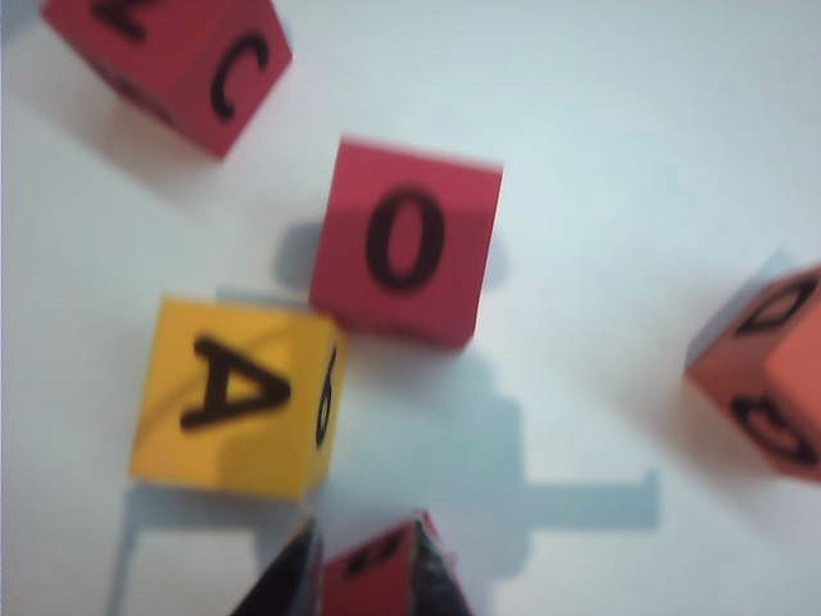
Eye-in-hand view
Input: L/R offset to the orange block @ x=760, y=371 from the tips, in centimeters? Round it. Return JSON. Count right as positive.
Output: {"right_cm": 11}
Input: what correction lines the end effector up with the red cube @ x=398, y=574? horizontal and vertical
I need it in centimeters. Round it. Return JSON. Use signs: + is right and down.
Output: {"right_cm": 0, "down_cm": 6}
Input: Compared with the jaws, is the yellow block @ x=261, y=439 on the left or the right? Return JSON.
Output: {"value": "left"}
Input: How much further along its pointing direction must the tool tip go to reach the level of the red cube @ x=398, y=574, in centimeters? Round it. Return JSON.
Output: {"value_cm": 4}
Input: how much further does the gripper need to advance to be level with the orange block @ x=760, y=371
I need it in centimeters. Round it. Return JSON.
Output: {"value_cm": 8}
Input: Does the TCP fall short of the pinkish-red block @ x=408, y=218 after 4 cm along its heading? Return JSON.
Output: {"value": true}
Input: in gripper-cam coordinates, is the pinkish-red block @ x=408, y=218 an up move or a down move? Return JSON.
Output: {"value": "up"}
